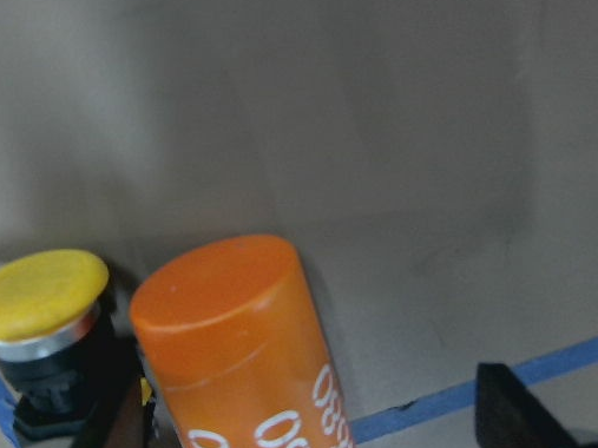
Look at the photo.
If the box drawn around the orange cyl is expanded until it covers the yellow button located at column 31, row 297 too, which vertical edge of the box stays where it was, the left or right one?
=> Right.
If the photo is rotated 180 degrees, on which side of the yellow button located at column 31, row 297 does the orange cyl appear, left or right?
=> Left.
